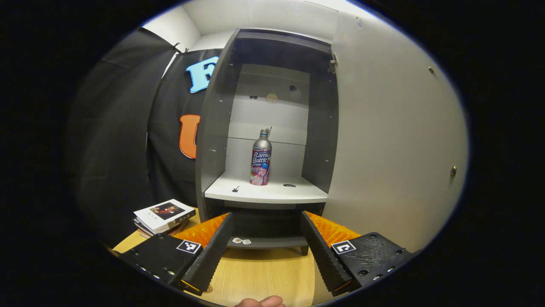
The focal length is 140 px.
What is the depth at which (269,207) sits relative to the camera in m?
0.580

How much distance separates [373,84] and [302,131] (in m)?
0.403

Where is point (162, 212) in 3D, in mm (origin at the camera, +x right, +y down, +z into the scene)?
(-444, 267, 379)

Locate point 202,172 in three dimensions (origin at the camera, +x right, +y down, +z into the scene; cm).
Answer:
(-15.3, 4.2, 27.7)

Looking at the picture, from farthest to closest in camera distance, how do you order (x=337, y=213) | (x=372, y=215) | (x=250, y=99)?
(x=250, y=99), (x=337, y=213), (x=372, y=215)

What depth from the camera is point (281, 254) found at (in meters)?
0.408

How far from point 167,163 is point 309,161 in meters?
0.799

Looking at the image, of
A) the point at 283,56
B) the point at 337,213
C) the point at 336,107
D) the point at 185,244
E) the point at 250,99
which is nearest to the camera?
the point at 185,244

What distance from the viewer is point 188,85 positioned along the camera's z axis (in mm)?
660

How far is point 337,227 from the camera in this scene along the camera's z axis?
9.7cm

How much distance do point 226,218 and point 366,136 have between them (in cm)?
28.5

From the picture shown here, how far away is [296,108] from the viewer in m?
0.566

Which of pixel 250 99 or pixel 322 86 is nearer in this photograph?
pixel 322 86

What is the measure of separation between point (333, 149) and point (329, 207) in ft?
0.613

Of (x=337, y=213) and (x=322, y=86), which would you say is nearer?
(x=337, y=213)

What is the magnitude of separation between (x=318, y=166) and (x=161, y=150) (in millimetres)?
871

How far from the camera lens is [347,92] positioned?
279mm

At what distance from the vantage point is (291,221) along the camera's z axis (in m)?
0.489

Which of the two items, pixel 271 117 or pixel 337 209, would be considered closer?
pixel 337 209

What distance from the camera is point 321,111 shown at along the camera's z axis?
1.451 ft

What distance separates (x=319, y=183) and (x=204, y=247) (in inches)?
16.21

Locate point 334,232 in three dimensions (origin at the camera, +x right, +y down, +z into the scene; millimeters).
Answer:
(55, 74, 90)

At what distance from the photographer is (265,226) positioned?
43.9cm
